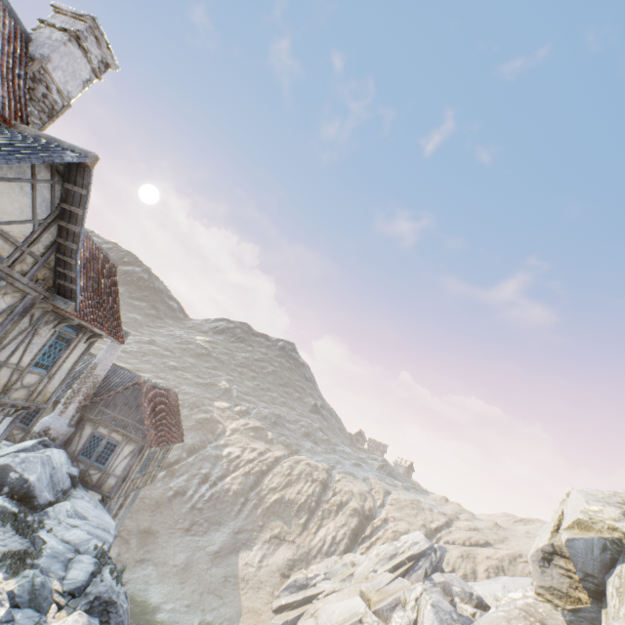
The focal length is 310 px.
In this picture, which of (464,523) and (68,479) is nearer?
(68,479)

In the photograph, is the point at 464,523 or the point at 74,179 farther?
the point at 464,523

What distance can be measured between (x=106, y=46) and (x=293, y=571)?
44.2 meters

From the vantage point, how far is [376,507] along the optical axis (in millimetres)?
52125

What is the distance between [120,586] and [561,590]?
28.2 meters

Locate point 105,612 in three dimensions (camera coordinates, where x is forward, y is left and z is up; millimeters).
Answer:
(9297, 6145, -8934)

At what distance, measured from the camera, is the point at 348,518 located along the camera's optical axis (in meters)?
44.2

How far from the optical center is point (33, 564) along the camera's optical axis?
30.5 feet

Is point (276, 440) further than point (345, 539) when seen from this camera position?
Yes

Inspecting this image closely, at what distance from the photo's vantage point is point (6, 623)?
6949mm

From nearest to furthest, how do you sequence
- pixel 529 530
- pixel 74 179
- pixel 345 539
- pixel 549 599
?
1. pixel 74 179
2. pixel 549 599
3. pixel 345 539
4. pixel 529 530

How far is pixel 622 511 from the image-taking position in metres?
20.0

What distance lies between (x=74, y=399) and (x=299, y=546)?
33237mm

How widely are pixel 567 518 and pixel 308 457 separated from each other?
1815 inches

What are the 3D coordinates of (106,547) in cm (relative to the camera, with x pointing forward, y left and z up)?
(1188, 782, -893)

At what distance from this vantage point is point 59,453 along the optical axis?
1513cm

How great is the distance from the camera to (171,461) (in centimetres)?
4328

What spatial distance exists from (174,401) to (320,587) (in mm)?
24710

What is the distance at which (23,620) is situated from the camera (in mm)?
7387

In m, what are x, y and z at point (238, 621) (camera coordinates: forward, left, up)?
(26.64, 6.29, -26.35)

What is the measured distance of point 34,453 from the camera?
1416 cm

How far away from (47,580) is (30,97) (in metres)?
13.3

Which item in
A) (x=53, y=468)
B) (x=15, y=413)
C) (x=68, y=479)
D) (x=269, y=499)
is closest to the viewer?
(x=15, y=413)
